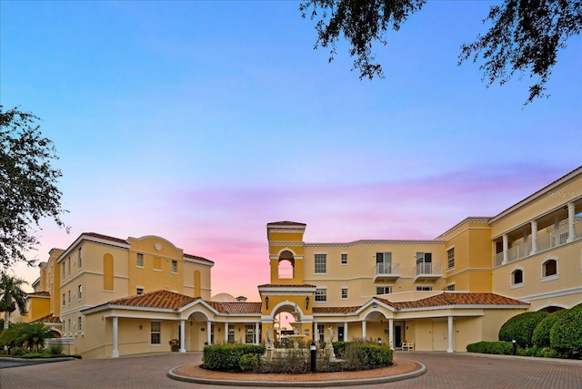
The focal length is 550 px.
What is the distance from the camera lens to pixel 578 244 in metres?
27.5

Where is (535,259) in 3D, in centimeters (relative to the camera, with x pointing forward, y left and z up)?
(3222, -1430, -378)

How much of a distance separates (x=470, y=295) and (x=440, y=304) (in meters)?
2.53

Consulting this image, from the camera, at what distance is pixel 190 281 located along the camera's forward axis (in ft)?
155

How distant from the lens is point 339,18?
8703 millimetres

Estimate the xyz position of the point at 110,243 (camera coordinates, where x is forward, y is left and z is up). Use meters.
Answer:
(38.28, 12.56, -3.42)

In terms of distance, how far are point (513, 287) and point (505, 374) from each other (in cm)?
1887

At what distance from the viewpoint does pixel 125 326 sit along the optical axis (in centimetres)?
3397

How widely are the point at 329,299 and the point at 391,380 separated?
2880cm

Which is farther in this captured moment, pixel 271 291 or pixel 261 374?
pixel 271 291

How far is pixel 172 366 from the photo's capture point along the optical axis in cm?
2288

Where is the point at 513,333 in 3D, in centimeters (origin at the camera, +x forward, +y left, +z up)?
(3000, -1212, -759)

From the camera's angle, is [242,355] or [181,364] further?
[181,364]

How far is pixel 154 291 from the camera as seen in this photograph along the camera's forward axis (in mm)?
41375

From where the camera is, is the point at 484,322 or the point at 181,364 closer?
the point at 181,364

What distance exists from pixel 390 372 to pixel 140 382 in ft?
26.3

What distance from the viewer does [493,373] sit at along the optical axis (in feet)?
59.7

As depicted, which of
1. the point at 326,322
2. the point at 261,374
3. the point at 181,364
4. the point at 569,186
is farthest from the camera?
the point at 326,322

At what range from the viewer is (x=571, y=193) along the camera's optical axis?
2881 centimetres

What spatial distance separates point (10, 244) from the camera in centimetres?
1612

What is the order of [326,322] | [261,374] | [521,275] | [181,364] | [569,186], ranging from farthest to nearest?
1. [326,322]
2. [521,275]
3. [569,186]
4. [181,364]
5. [261,374]

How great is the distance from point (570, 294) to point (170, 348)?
2471 centimetres

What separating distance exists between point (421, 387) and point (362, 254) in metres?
30.1
